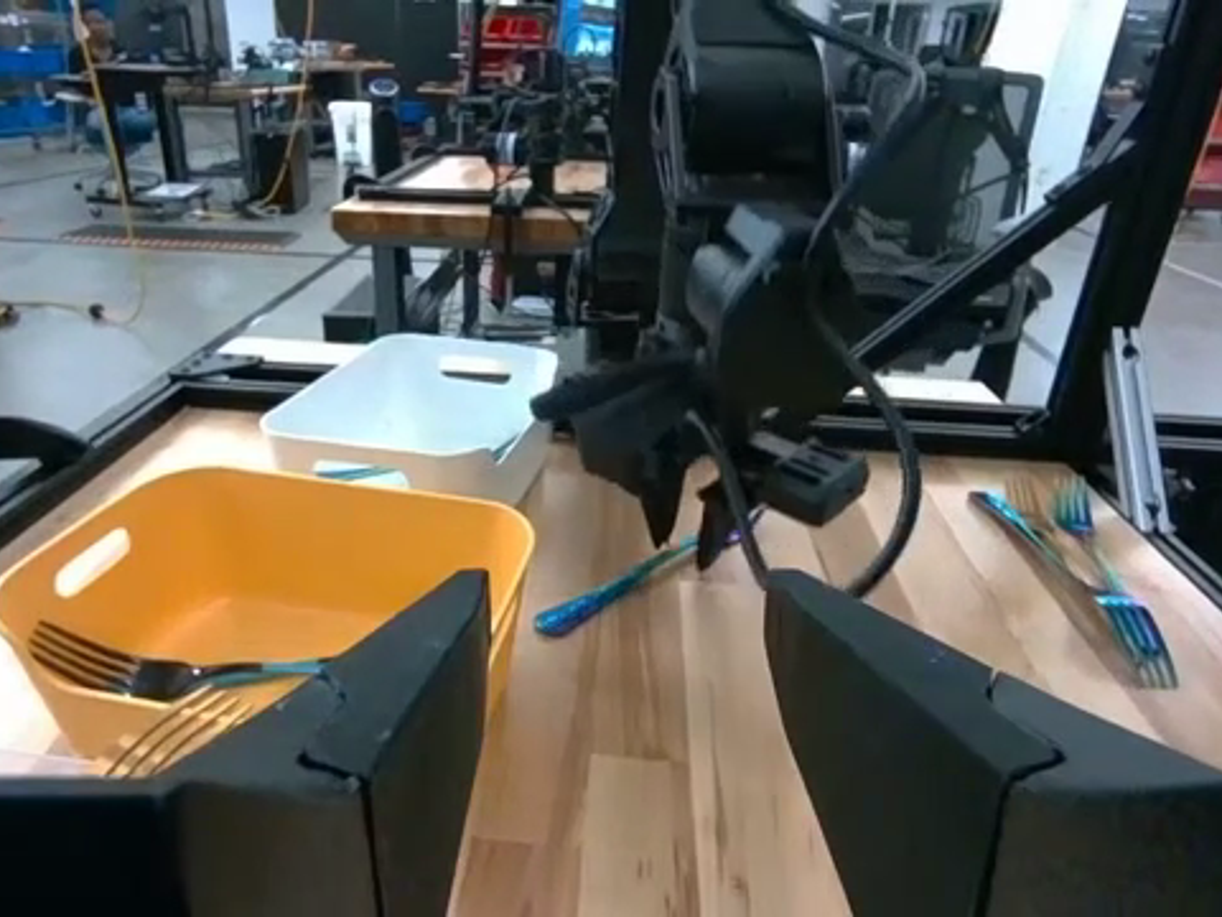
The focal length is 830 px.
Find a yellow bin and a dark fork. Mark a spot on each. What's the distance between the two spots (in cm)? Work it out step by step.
Yellow bin: at (238, 564), depth ≈ 44.4 cm
Dark fork: at (95, 666), depth ≈ 36.8 cm
Offset in the image plane ≈ 5.1 cm
Depth offset = 44.4 - 36.8 = 7.6 cm
Distance = sqrt(offset in the image plane^2 + depth offset^2) = sqrt(5.1^2 + 7.6^2) = 9.2 cm
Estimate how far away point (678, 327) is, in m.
0.402
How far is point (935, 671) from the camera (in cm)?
7.6
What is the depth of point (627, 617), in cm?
45.7
